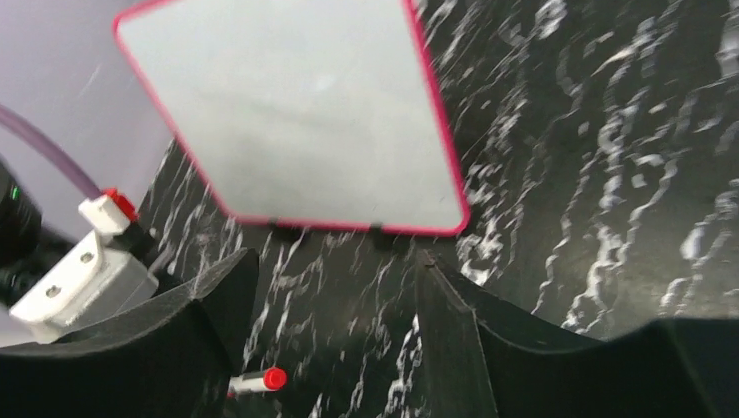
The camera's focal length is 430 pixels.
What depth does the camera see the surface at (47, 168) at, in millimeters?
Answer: 674 millimeters
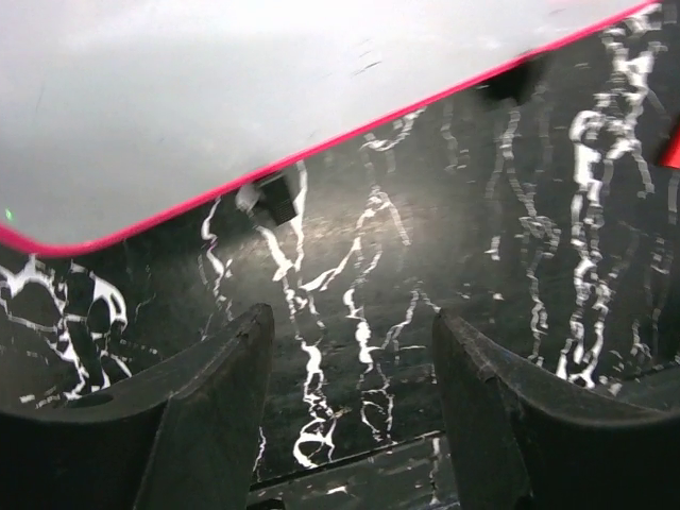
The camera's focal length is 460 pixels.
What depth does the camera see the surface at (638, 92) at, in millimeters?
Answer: 293 millimeters
